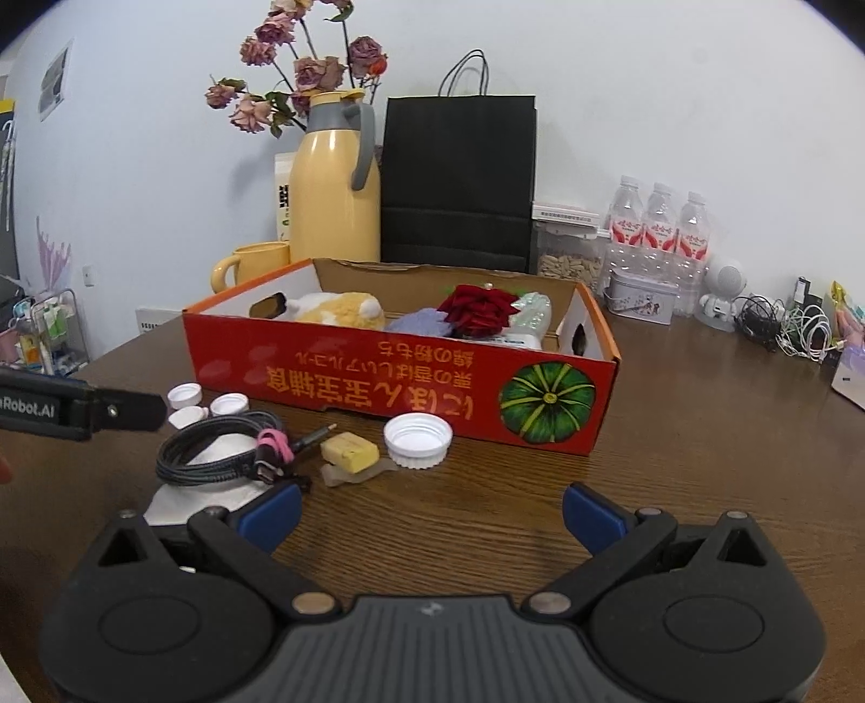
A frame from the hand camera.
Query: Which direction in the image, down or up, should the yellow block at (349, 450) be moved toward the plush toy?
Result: up
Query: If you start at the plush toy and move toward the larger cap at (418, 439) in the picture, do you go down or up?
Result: down
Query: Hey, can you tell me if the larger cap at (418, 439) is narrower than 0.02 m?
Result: no
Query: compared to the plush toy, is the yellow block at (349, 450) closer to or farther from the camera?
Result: closer
